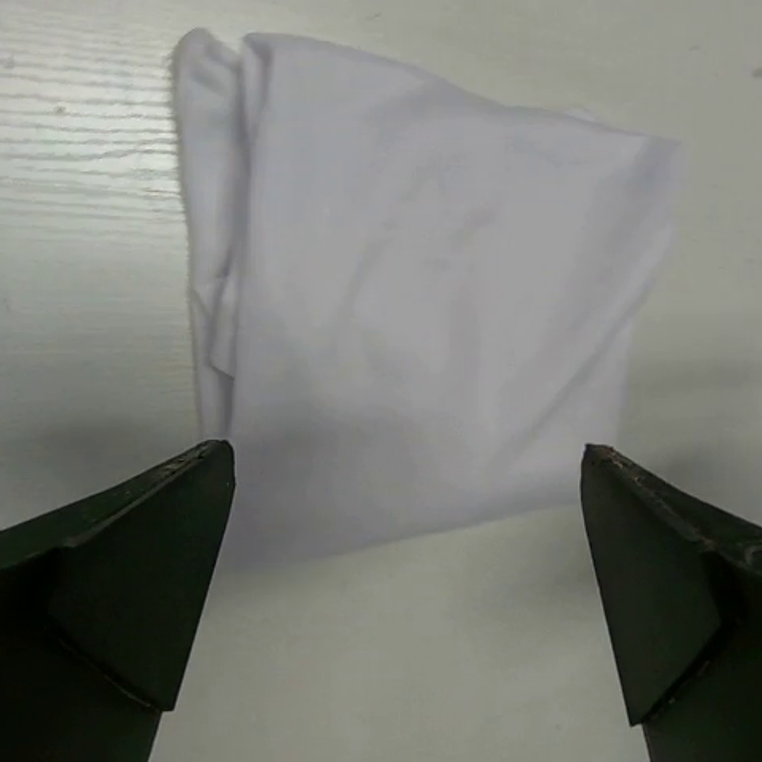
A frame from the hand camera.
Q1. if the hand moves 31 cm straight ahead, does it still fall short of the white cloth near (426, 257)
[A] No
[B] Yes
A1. A

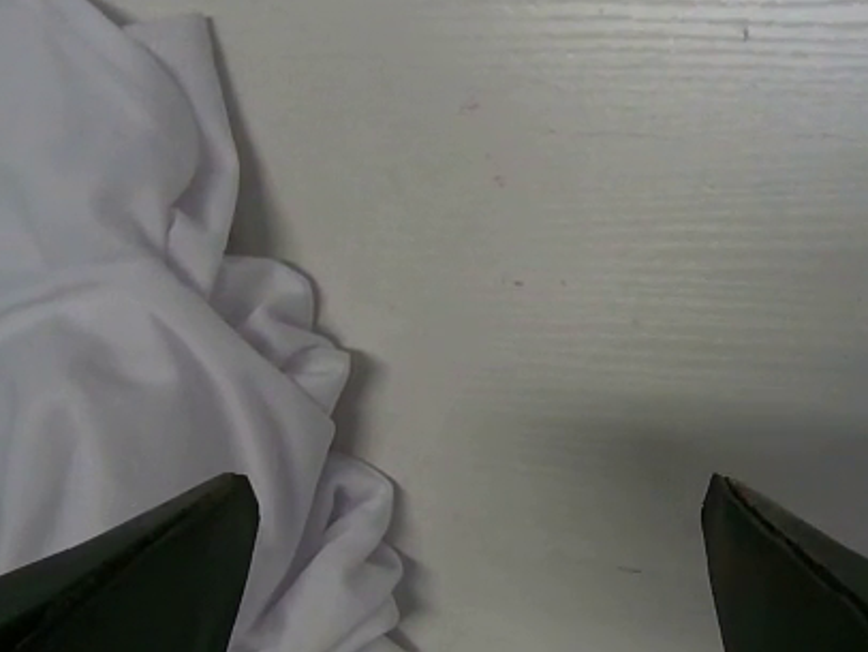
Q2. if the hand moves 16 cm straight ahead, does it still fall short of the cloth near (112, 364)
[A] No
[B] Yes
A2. A

